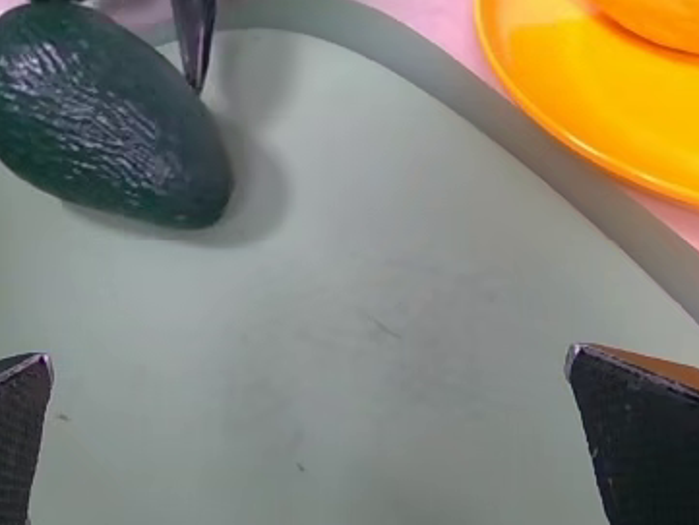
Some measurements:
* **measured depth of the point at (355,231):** 9.3 in
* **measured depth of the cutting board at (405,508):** 7.2 in
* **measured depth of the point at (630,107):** 10.4 in
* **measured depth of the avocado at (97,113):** 8.3 in
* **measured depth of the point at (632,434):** 3.5 in
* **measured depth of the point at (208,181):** 8.7 in
